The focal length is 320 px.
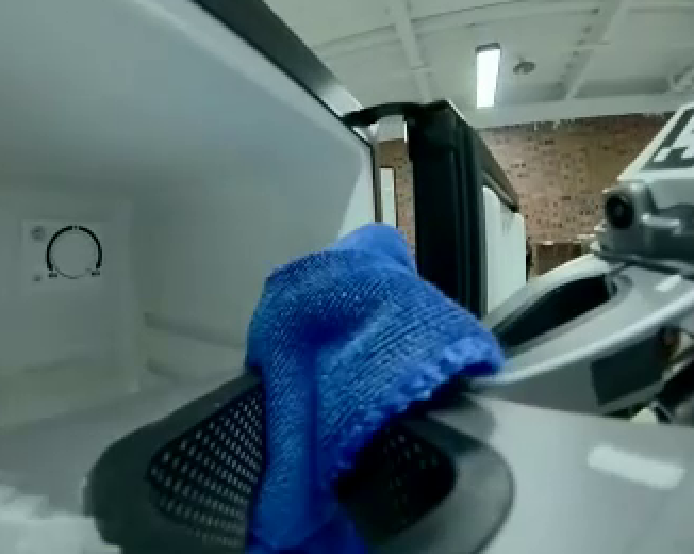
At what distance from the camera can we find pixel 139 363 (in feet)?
0.80

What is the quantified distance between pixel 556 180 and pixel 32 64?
163.57 inches

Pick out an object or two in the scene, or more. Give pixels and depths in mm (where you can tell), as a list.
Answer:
- cloth (345,386)
- dial (75,254): 190 mm

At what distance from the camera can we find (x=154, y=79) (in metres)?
0.06

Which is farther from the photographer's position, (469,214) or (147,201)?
(147,201)

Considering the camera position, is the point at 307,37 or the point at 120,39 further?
the point at 307,37

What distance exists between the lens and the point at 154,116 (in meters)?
0.08

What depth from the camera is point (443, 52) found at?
249.6 centimetres

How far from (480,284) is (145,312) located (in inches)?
9.60

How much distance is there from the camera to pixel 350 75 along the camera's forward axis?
9.422 ft

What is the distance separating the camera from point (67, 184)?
155 millimetres

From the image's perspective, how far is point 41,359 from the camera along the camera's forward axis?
17.0cm

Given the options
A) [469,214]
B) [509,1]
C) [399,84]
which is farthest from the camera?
[399,84]

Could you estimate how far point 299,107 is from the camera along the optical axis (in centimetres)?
9.9

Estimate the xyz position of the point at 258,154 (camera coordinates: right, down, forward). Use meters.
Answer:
(-0.040, -0.056, 0.137)

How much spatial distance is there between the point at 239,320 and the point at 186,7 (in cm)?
18.2

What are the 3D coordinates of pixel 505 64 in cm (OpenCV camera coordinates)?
(167.7, -199.3, 268.5)

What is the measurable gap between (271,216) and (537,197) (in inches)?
155.88
